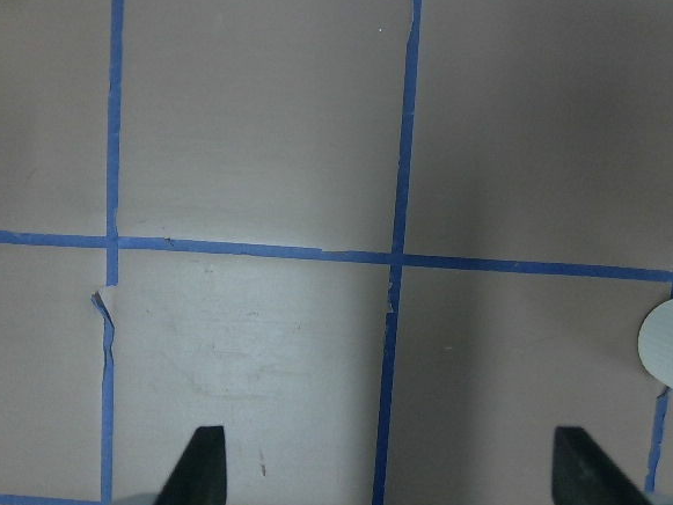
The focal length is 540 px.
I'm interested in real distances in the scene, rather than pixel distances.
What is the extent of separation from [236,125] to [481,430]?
13.16 inches

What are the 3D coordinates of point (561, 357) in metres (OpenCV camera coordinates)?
(0.193, 0.090, 0.461)

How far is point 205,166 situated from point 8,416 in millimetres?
280

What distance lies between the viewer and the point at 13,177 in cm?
44.9

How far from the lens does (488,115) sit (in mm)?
439

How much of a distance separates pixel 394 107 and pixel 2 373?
1.328ft

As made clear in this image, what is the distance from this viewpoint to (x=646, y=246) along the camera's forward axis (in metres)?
0.449

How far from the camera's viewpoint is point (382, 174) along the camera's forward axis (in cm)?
44.5

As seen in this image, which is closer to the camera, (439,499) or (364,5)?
(364,5)

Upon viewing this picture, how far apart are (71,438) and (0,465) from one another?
0.227 ft

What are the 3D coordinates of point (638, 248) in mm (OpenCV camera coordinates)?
(255, -3, 450)

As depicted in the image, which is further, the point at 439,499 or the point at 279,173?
the point at 439,499

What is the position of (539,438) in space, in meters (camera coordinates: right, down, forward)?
(0.177, 0.163, 0.470)

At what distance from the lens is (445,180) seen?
0.445 m

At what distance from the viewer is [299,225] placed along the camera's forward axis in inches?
17.76

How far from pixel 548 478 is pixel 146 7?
525 millimetres

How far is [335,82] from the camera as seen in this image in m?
0.437

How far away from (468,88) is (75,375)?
1.351 feet

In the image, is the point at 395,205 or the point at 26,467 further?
the point at 26,467

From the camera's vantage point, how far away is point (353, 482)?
0.476m

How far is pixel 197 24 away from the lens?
0.433m
